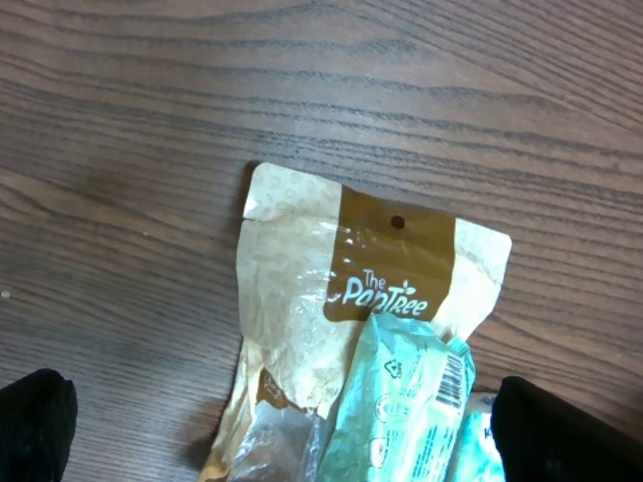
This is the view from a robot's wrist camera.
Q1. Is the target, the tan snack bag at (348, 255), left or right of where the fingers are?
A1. right

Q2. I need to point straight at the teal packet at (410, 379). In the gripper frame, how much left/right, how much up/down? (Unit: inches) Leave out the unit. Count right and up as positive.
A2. (2.4, -2.9)

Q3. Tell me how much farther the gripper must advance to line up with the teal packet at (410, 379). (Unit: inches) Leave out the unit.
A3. 3.2

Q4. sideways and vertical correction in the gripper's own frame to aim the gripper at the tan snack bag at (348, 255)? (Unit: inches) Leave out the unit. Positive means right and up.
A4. (1.3, -0.8)

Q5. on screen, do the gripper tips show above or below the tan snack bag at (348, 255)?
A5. Below

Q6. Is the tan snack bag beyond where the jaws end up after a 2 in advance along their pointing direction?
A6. Yep

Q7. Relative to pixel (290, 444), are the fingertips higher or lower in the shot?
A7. Higher

